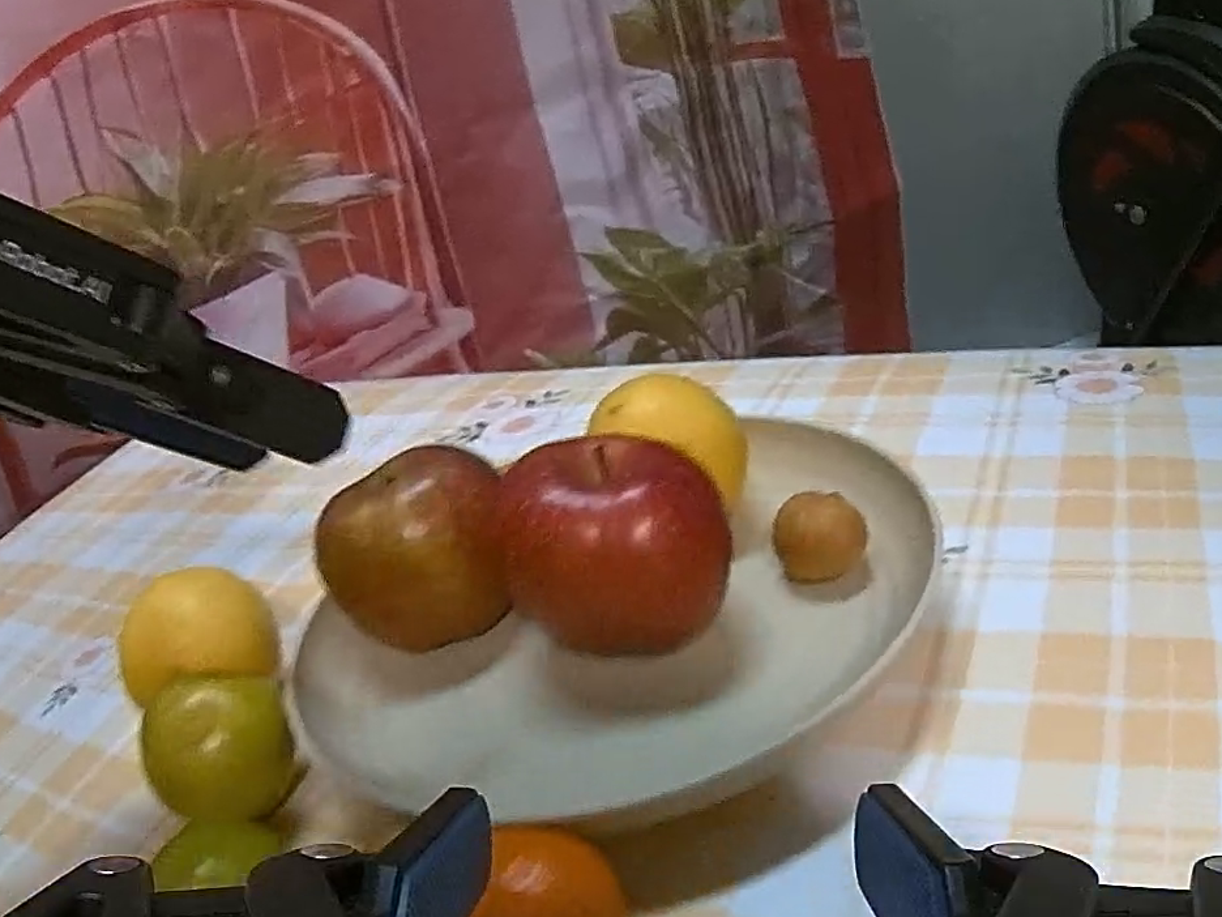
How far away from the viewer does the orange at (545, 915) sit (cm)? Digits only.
18.2
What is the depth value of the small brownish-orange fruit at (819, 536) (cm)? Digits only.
28.2
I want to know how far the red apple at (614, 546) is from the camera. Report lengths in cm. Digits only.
24.9
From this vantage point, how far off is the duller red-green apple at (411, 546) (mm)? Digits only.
279
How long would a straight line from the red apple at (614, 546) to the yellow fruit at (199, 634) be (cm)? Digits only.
13.6
